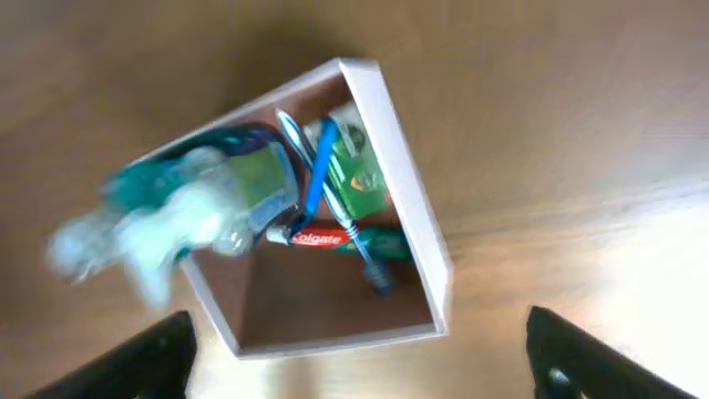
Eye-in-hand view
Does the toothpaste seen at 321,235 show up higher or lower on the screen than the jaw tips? The toothpaste seen at 321,235 is higher in the frame.
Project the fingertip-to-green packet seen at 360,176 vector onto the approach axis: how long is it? The green packet seen at 360,176 is 20.1 centimeters ahead.
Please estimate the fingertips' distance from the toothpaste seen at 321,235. Distance is 23.7 centimeters.
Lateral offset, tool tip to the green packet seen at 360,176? That's 0.6 centimeters right.
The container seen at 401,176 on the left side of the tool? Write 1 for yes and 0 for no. 0
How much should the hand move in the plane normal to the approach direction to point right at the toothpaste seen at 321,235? Move the gripper 2.8 centimeters left and 9.7 centimeters down.
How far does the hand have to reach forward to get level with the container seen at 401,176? Estimated 15.7 centimeters.
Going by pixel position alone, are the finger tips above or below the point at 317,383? In the 2D image, the finger tips are above the point at 317,383.
